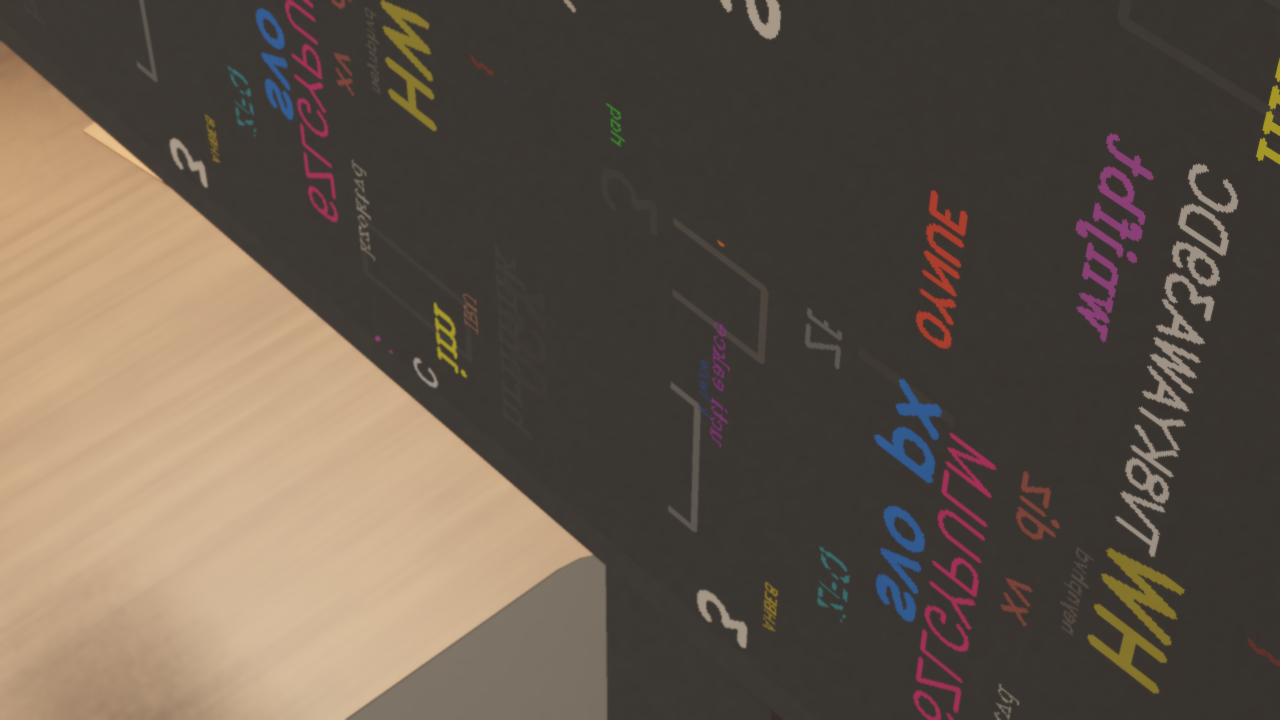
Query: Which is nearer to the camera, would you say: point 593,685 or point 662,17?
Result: point 662,17
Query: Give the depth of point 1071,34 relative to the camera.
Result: ~370 millimetres
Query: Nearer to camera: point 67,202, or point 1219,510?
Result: point 1219,510
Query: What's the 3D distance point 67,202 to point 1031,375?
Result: ~528 millimetres
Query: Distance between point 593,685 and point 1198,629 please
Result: ~330 millimetres
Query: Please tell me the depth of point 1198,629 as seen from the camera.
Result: ~420 millimetres
